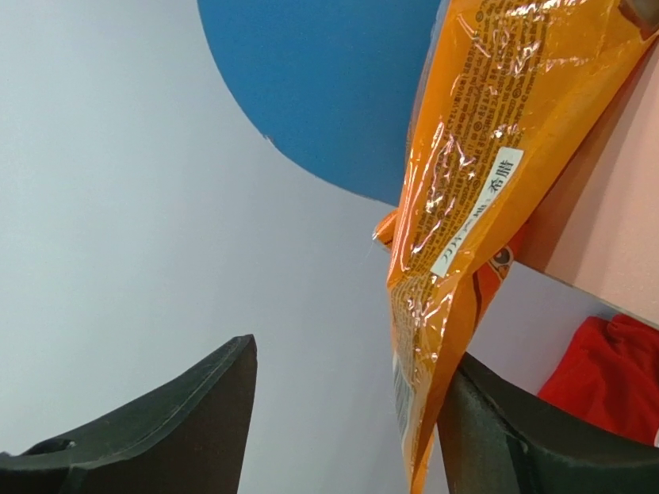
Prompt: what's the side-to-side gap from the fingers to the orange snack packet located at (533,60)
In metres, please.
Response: 0.040 m right

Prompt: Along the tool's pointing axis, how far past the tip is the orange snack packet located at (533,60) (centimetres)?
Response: 2.2 cm

